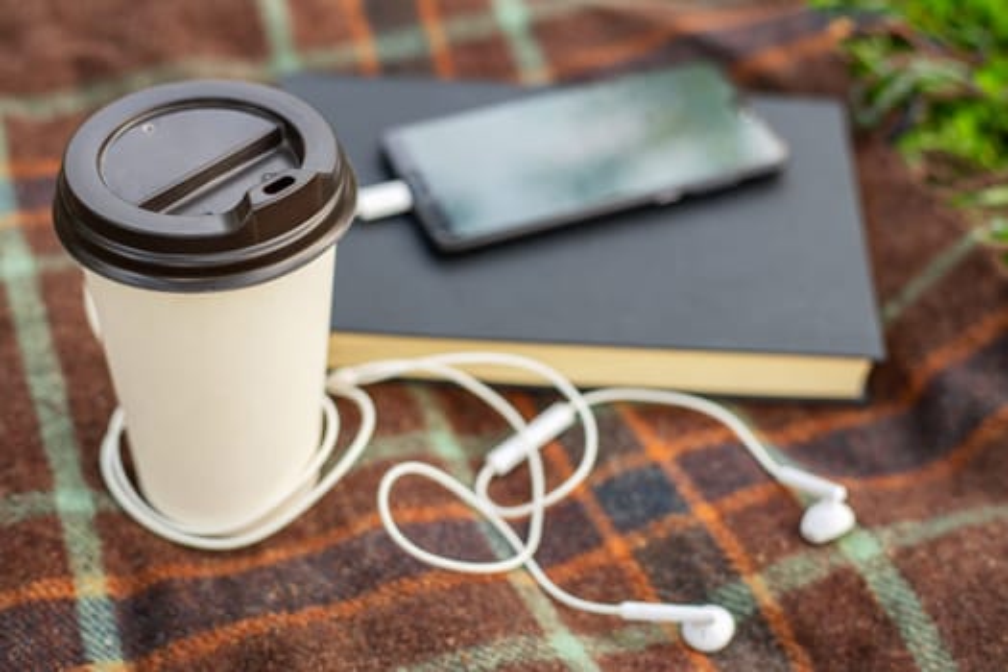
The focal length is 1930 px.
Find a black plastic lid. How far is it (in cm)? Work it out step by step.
Position in the image: (204, 189)
Edges: (54, 200), (350, 177)
Apparent size = sqrt((350 - 54)**2 + (200 - 177)**2) = 297 px
Actual size ~ 8.2 cm
Distance from the camera = focal length * actual size / apparent size = 1930 * 8.2 / 297 = 53.3 cm
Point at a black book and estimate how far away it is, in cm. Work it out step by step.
Position in the image: (623, 271)
Edges: (340, 242), (870, 294)
Apparent size = sqrt((870 - 340)**2 + (294 - 242)**2) = 533 px
Actual size ~ 18.8 cm
Distance from the camera = focal length * actual size / apparent size = 1930 * 18.8 / 533 = 68.1 cm
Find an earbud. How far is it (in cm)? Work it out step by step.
Position in the image: (692, 621)
Edges: (619, 605), (734, 634)
Apparent size = sqrt((734 - 619)**2 + (634 - 605)**2) = 119 px
Actual size ~ 3.7 cm
Distance from the camera = focal length * actual size / apparent size = 1930 * 3.7 / 119 = 60.0 cm
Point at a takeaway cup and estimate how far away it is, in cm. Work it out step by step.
Position in the image: (212, 285)
Edges: (196, 81), (227, 527)
Apparent size = sqrt((227 - 196)**2 + (527 - 81)**2) = 447 px
Actual size ~ 12.6 cm
Distance from the camera = focal length * actual size / apparent size = 1930 * 12.6 / 447 = 54.4 cm
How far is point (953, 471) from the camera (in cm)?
67.1
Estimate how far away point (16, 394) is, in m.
0.647
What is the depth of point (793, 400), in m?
0.684
